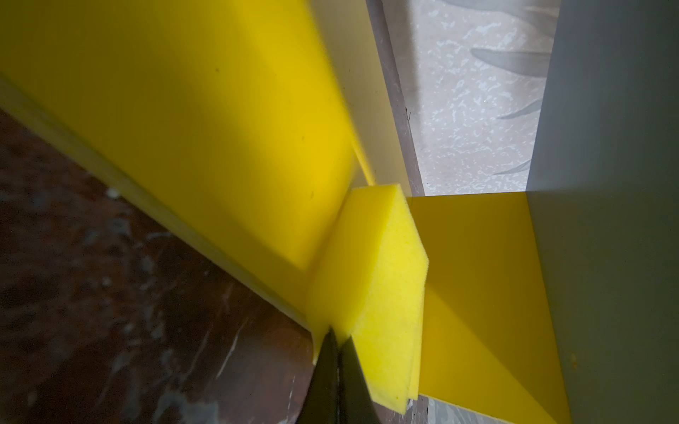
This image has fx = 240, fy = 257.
Would you say the thick plain yellow foam sponge seen at x=370, y=279 sits under 6 centimeters away from the camera?
a: No b: Yes
a: No
Estimate the distance that separates the spot at pixel x=563, y=369 and the thick plain yellow foam sponge seen at x=370, y=279.
a: 33.1 centimeters b: 17.1 centimeters
b: 17.1 centimeters
From the camera, how far is the spot at pixel x=279, y=231?
a: 9.3 centimeters b: 6.1 centimeters
a: 9.3 centimeters
